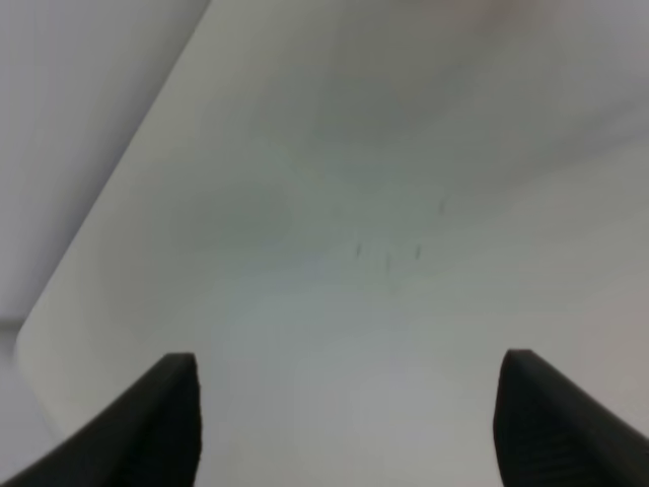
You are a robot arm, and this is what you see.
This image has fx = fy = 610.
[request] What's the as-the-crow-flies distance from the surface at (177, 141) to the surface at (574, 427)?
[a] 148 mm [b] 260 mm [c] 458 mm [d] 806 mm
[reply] [c]
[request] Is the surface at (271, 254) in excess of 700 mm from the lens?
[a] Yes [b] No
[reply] [b]
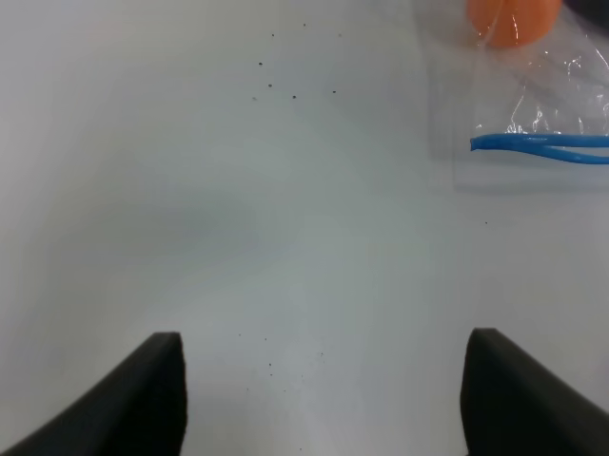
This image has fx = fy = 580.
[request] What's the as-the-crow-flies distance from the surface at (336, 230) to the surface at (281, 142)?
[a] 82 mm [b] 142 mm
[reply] [a]
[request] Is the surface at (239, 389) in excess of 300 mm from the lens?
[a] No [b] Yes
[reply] [b]
